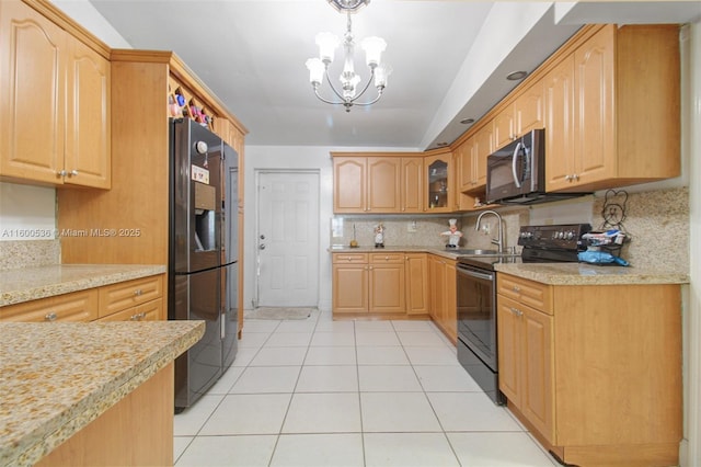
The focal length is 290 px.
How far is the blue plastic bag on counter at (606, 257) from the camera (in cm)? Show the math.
Endpoints: (578, 259), (628, 262)
Physical size: about 28.2 cm
Size in pixels = sqrt((628 - 578)^2 + (262 - 259)^2) = 50 px
Depth = focal length * physical size / size in pixels = 290 * 28.2 / 50 = 163.6 cm
